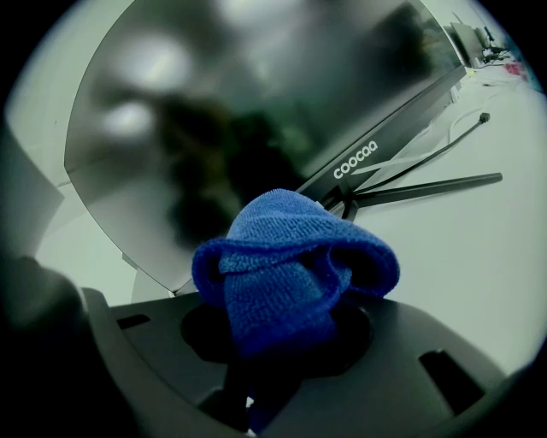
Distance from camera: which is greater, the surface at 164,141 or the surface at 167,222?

the surface at 167,222

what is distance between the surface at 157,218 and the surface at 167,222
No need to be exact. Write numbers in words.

five centimetres

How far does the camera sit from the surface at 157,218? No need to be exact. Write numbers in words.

forty-five centimetres

